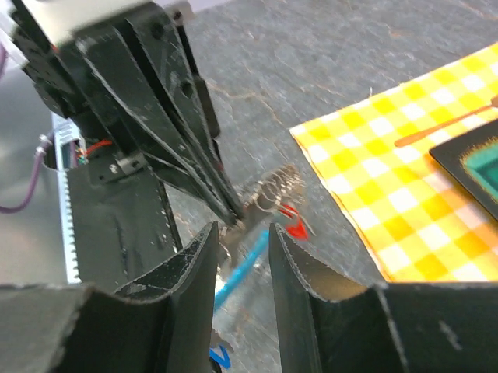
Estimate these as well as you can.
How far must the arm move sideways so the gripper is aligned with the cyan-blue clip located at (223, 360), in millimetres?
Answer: left: 21
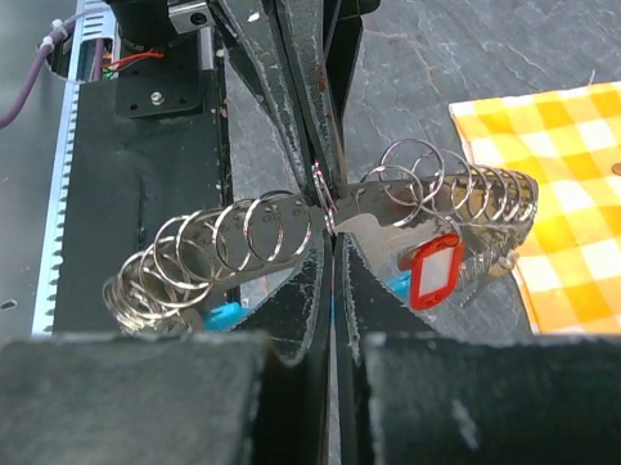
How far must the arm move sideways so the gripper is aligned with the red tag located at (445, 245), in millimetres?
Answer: right: 37
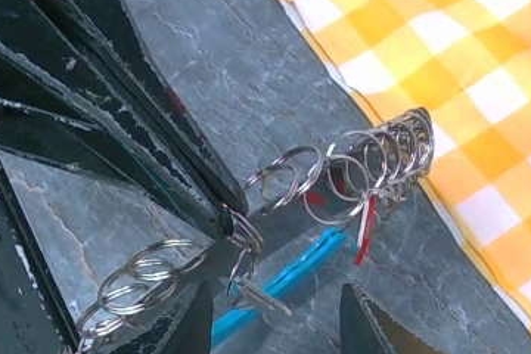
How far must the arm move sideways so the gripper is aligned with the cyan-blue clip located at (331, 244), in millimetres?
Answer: right: 26
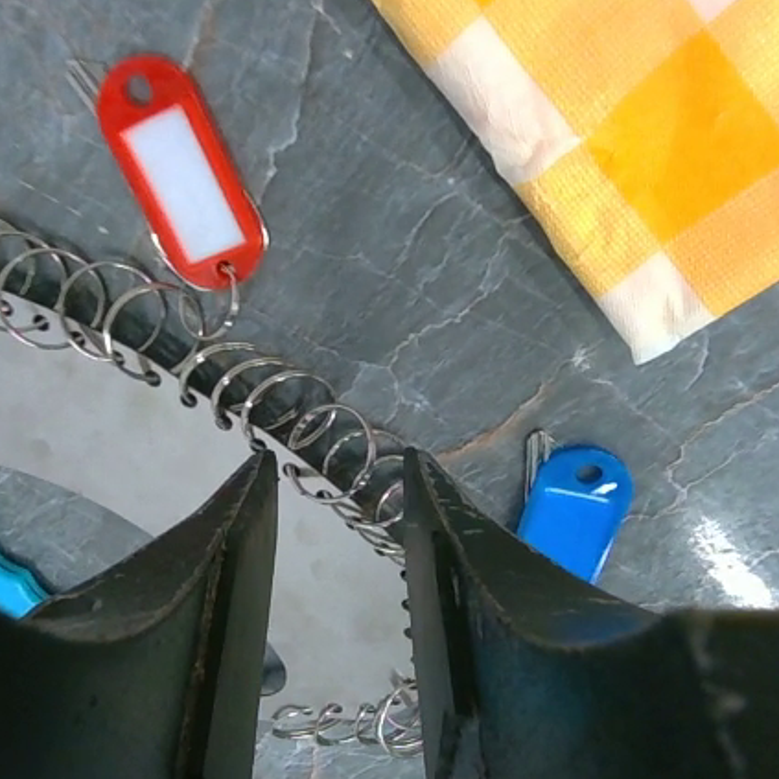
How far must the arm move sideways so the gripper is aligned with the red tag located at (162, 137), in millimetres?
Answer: left: 35
